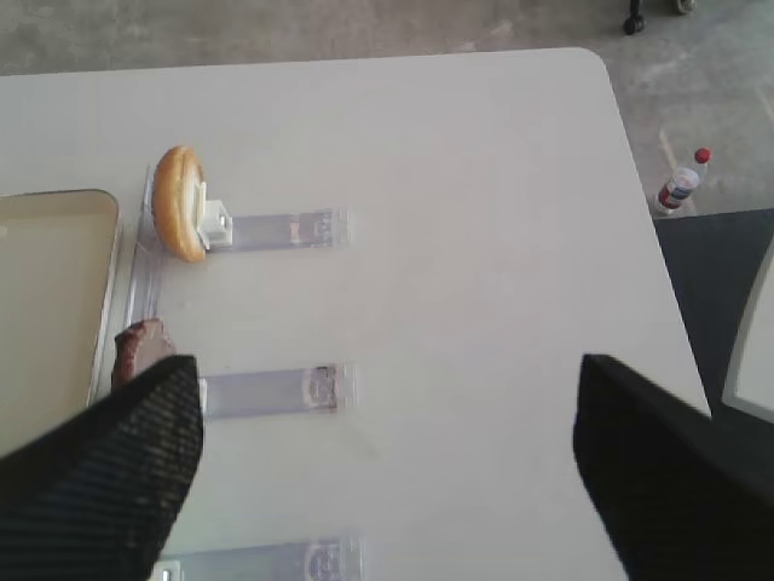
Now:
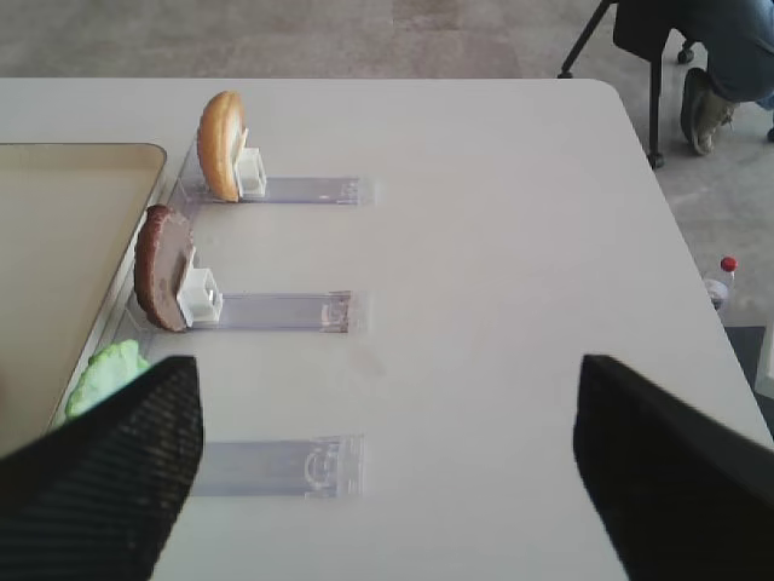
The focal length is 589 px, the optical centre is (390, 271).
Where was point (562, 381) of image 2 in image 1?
[544, 453]
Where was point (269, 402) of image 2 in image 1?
[268, 500]
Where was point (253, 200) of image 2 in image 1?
[221, 250]
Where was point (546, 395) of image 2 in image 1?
[529, 470]
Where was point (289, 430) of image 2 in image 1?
[291, 529]
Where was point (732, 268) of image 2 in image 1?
[705, 159]
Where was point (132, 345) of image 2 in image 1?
hidden
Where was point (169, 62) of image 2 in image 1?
out of view
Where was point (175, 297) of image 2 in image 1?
hidden
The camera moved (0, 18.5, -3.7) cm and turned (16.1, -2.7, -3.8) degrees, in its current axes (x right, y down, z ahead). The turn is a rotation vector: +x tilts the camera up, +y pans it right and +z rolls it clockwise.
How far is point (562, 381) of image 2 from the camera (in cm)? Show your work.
Same point in image 1: (544, 453)
Lens distortion: small
Without the rotation = (544, 453) rotated by (-16.1, 2.7, 3.8) degrees = (579, 675)
Parallax in y = 675 - 381 = 294 px
Pixels from centre = 675 - 271 = 404 px
Depth = (focal length · move down - pixels from centre · move ahead) / parallax = (589 · 18.5 - 404 · (-3.7)) / 294 = (10896.5 - (-1494.8)) / 294 = 12391.3 / 294 = 42.1 cm
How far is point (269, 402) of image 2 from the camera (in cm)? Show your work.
Same point in image 1: (268, 500)
Lens distortion: small
Without the rotation = (268, 500) rotated by (-16.1, 2.7, 3.8) degrees = (256, 707)
Parallax in y = 707 - 402 = 305 px
Pixels from centre = 707 - 271 = 436 px
Depth = (focal length · move down - pixels from centre · move ahead) / parallax = (589 · 18.5 - 436 · (-3.7)) / 305 = (10896.5 - (-1613.2)) / 305 = 12509.7 / 305 = 41.0 cm
